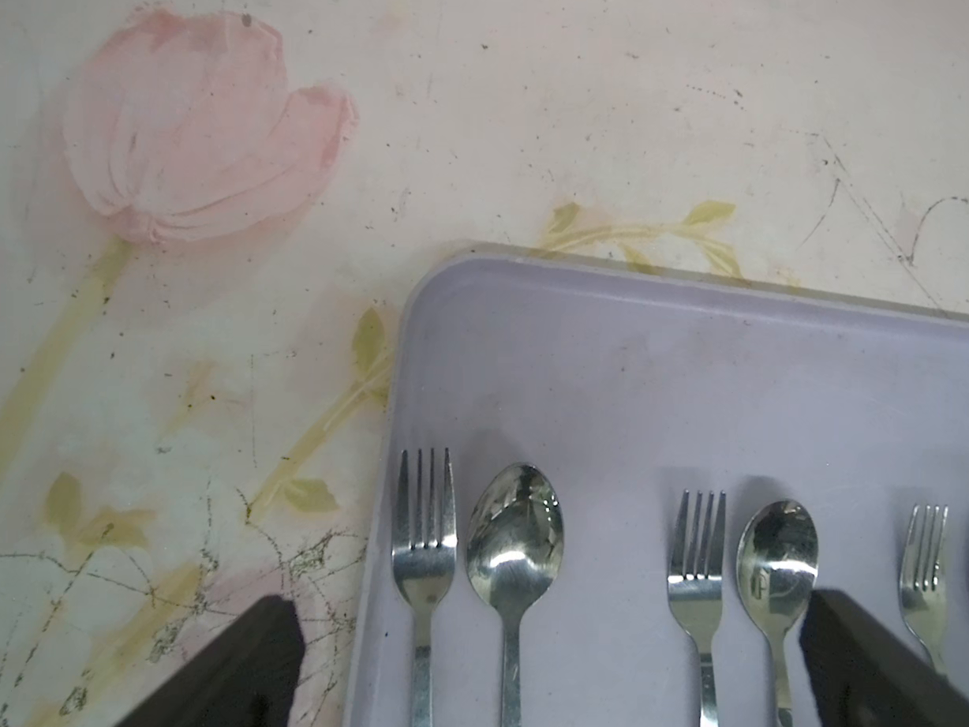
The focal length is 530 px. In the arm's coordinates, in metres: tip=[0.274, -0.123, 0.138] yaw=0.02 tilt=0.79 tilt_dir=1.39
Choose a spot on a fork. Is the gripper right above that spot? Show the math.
Fork: at (427, 514)
Where the gripper would land: (498, 561)
Offset right in the picture ≈ -0.028 m
Offset up in the picture ≈ 0.016 m
Picture right, in the arm's axes = (cos(yaw), sin(yaw)) = (cos(0.02), sin(0.02)) = (1.000, 0.020)
Picture up, in the arm's axes = (-sin(yaw), cos(yaw)) = (-0.020, 1.000)
Move = offset right × picture right + offset up × picture up = -0.028 × (1.000, 0.020) + 0.016 × (-0.020, 1.000) = (-0.028, 0.015) m
Target = tip + move = (0.274, -0.123) + (-0.028, 0.015) = (0.246, -0.108) m
Length of the move = √((-0.028)² + 0.015²) = 0.032 m
Lined up (within 0.02 m)? 0.032 ≥ 0.02, so no
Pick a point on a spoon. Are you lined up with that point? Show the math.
Spoon: at (516, 517)
Where the gripper would land: (498, 561)
Offset right in the picture ≈ 0.005 m
Offset up in the picture ≈ 0.014 m
Picture right, in the arm's axes = (cos(yaw), sin(yaw)) = (cos(0.02), sin(0.02)) = (1.000, 0.020)
Picture up, in the arm's axes = (-sin(yaw), cos(yaw)) = (-0.020, 1.000)
Move = offset right × picture right + offset up × picture up = 0.005 × (1.000, 0.020) + 0.014 × (-0.020, 1.000) = (0.005, 0.014) m
Target = tip + move = (0.274, -0.123) + (0.005, 0.014) = (0.279, -0.109) m
Length of the move = √(0.005² + 0.014²) = 0.015 m
Lined up (within 0.02 m)? 0.015 < 0.02, so yes
